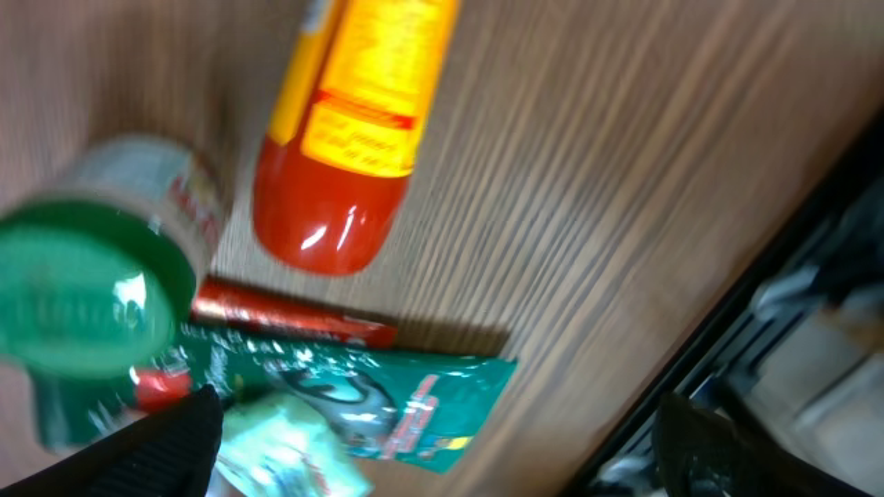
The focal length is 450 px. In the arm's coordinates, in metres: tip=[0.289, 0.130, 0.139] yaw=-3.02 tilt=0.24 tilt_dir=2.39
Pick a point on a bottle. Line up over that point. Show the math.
Bottle: pixel (336, 163)
Spot straight below the gripper: (401, 197)
Error right in the image ≈ -0.022 m
Error up in the image ≈ 0.019 m
Image right, in the arm's axes = (cos(yaw), sin(yaw)) = (cos(-3.02), sin(-3.02)) = (-0.993, -0.121)
Image up, in the arm's axes = (-sin(yaw), cos(yaw)) = (0.121, -0.993)
Move = error right × image right + error up × image up = -0.022 × (-0.993, -0.121) + 0.019 × (0.121, -0.993) = (0.024, -0.016) m
Target = tip + move = (0.289, 0.130) + (0.024, -0.016) = (0.313, 0.114) m
Length of the move = √(0.024² + (-0.016)²) = 0.029 m
Lined up before moving (within 0.02 m)? 0.029 ≥ 0.02, so no
